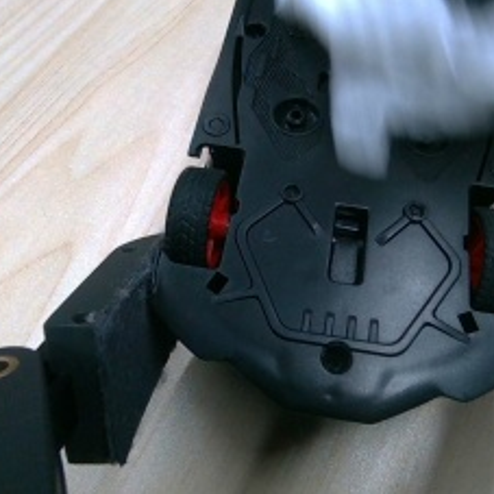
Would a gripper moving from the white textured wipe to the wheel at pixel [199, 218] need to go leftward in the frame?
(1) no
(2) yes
2
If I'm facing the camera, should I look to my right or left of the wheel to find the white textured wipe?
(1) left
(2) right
1
